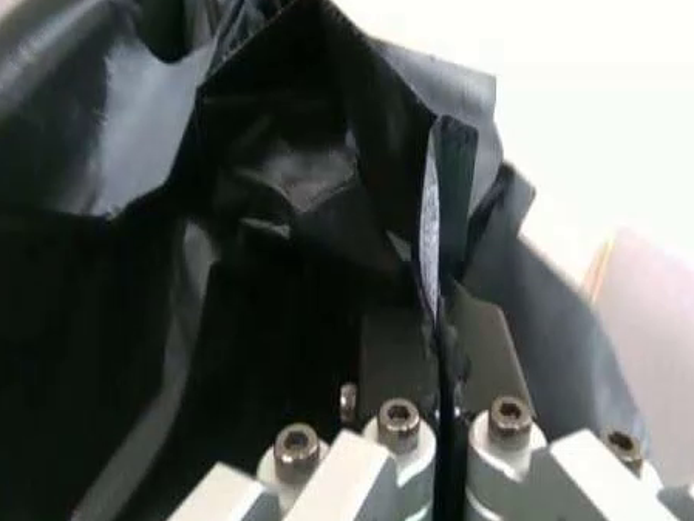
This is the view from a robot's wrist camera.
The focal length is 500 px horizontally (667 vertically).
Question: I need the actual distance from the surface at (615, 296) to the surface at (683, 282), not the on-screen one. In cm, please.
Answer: ~8.8 cm

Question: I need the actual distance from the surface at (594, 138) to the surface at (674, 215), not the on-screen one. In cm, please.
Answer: ~31.1 cm

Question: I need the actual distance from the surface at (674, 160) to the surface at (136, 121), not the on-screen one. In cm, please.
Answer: ~77.8 cm

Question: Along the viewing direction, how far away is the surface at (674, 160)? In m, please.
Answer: ~0.730 m

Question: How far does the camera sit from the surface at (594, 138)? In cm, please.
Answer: ~59.0 cm

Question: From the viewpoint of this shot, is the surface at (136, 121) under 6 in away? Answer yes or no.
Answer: no

